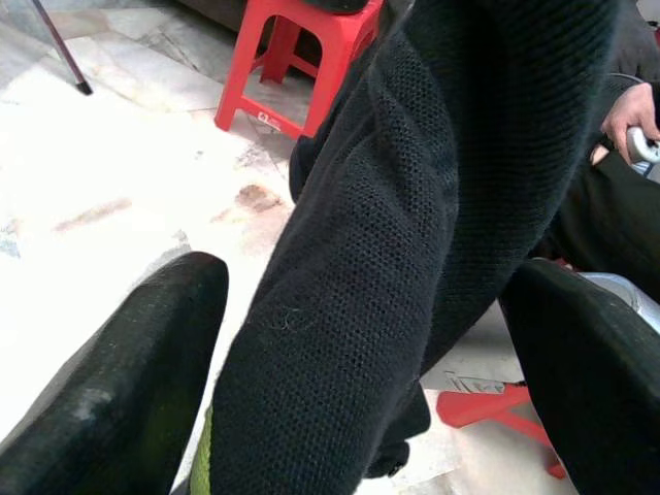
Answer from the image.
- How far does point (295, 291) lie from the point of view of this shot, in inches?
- 2.7 in
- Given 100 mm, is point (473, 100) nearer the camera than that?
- Yes
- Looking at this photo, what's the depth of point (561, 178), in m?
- 0.074 m
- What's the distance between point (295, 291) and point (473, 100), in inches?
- 1.8 in
